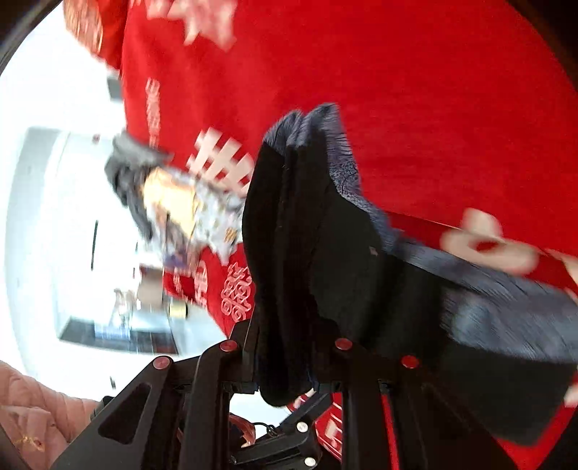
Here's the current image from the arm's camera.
How far does the spot at (142, 100) lie from the point of view of this shot? Tell me briefly. 16.4 in.
Depth to the spot at (98, 227), please. Tell me briefly. Looks like 116.1 in.
quick q: the spot at (361, 142) farther from cam than the spot at (124, 181)? No.
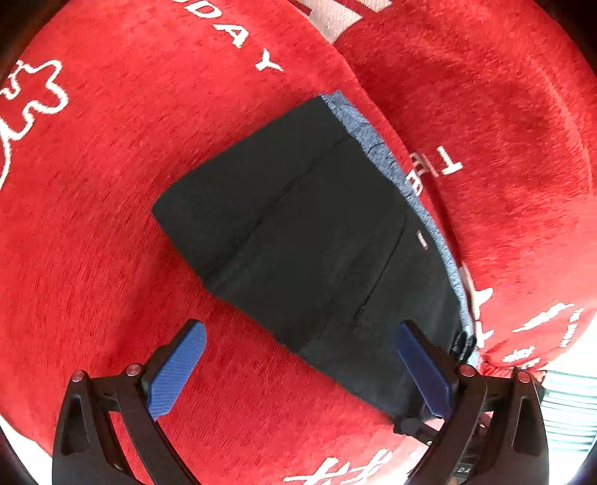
How far does the spot at (440, 114) lie from the point of view of this shot? Tell me briefly. 6.1 in.
Depth to the spot at (477, 230), please. Tell me briefly. Looks like 8.8 in.
quick q: the spot at (200, 335) farther from cam than the spot at (461, 264)? No.
